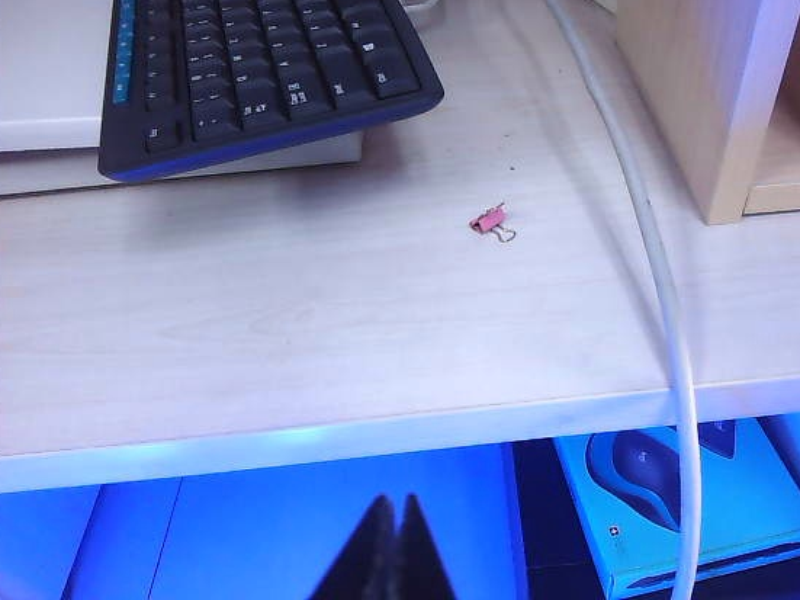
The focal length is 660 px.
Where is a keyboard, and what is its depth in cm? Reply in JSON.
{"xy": [243, 55], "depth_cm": 30.9}
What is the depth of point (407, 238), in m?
0.325
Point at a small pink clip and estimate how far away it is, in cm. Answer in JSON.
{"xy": [491, 221], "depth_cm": 32.9}
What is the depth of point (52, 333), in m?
0.294
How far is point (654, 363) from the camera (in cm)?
26.2
